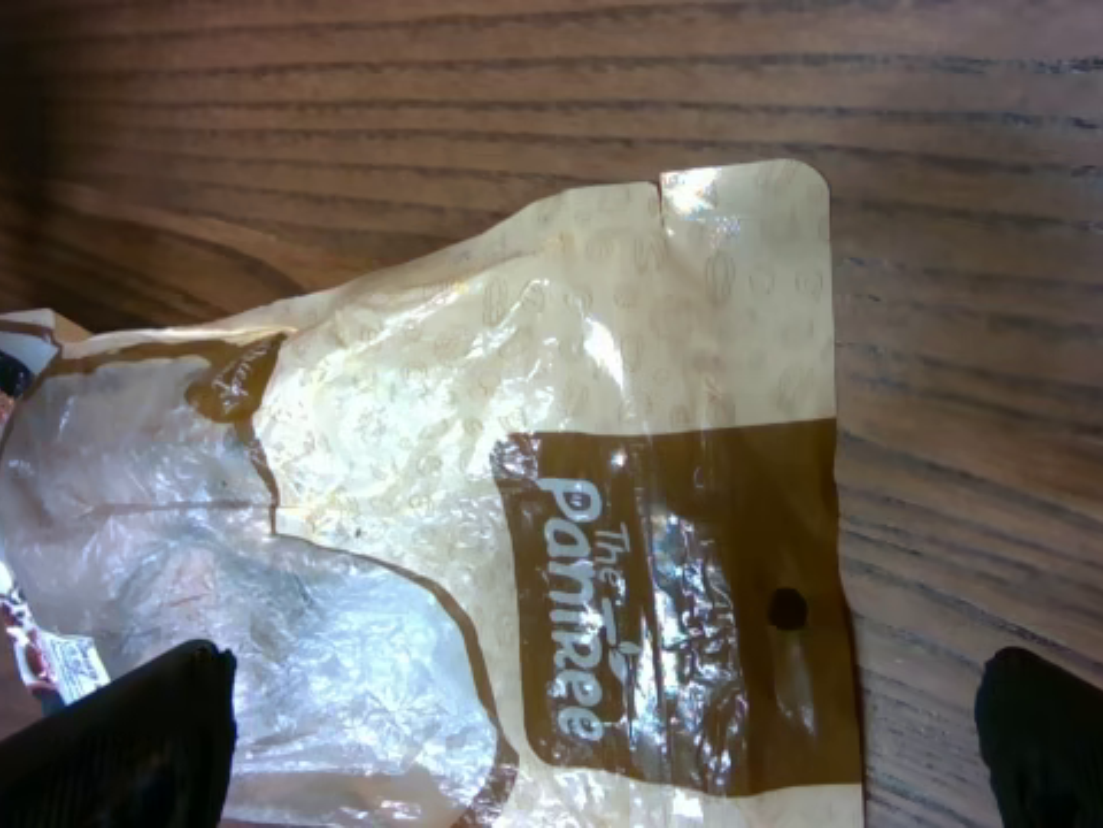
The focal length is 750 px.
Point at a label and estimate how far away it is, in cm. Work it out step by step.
Position in the image: (683, 622)
Edges: (521, 624), (842, 597)
Size in the image = sqrt((842 - 521)^2 + (624 - 597)^2) = 322 px
Real size ≈ 6.2 cm
Distance = focal length * real size / size in the image = 750 * 6.2 / 322 = 14.4 cm
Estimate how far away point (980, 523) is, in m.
0.125
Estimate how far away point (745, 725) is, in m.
0.137
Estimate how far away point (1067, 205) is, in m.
0.111
